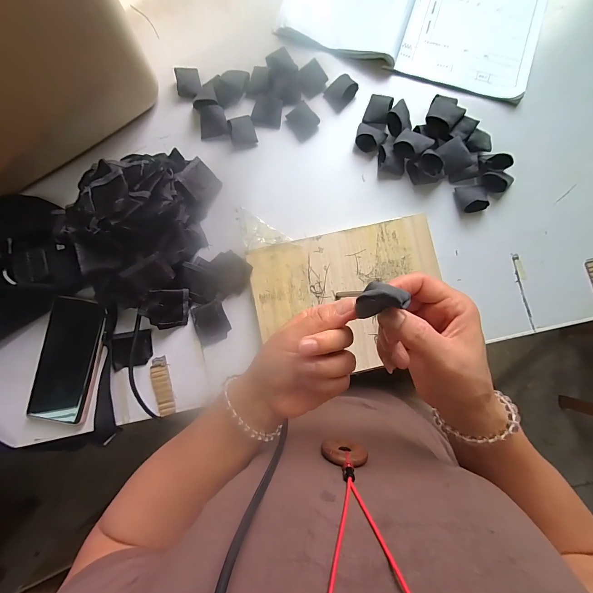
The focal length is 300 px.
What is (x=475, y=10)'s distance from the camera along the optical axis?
453mm

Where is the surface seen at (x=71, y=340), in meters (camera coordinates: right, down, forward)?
(-0.305, 0.060, 0.406)

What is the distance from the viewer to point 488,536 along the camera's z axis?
0.180 meters

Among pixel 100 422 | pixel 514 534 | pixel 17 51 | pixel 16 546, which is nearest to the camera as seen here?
pixel 514 534

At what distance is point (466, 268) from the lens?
0.415 metres

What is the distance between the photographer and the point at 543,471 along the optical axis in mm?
258

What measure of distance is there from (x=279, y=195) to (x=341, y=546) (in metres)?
0.396

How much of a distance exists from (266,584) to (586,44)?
75.1cm

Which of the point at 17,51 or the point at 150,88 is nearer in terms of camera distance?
the point at 17,51

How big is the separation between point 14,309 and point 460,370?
1.958ft

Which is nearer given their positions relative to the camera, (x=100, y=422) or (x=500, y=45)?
(x=100, y=422)

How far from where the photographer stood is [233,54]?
0.480 m

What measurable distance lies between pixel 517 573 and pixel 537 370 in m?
1.217

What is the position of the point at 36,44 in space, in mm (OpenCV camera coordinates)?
(-273, -264, 314)

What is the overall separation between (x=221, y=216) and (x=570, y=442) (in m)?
1.434

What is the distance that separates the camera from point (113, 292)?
0.376 meters

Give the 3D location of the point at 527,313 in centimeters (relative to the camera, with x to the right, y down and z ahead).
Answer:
(31.5, 2.3, 40.8)

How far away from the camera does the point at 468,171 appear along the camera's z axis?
1.353 feet

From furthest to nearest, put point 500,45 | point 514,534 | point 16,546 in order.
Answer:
point 16,546 → point 500,45 → point 514,534

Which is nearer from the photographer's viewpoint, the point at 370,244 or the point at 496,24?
the point at 370,244

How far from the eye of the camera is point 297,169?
0.439 metres

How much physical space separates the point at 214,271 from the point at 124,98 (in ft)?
0.881

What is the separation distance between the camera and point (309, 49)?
452 mm
